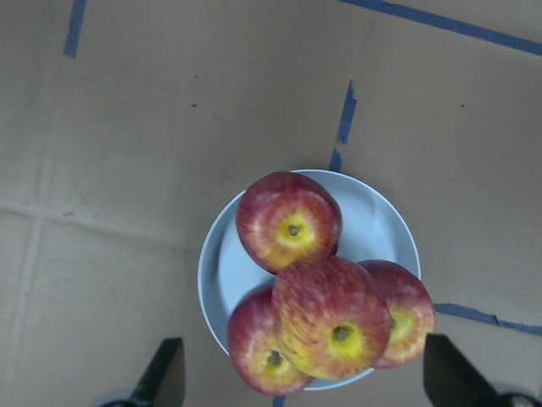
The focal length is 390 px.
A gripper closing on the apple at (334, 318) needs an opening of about 7 cm.
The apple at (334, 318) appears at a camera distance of 23 cm.
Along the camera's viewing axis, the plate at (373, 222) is 34 cm out.
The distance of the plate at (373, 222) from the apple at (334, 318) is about 13 cm.
